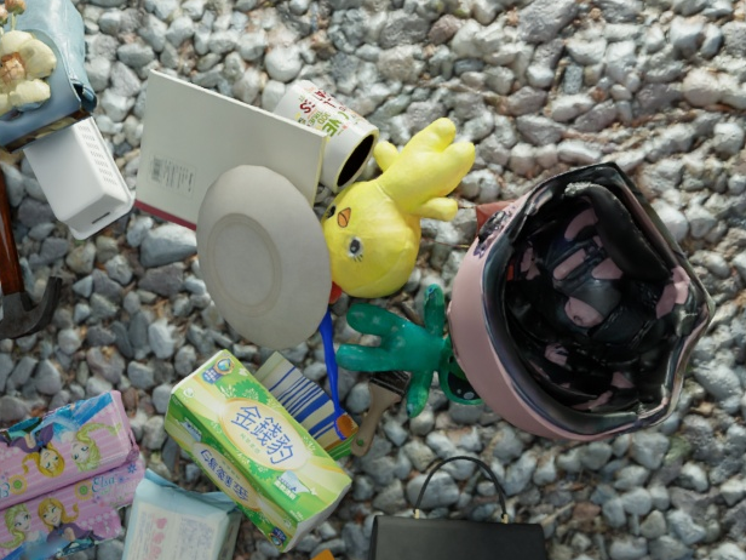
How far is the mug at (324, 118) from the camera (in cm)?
112.7
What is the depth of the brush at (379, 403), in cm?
111.9
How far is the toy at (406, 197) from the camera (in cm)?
108.3
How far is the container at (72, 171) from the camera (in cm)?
121.0
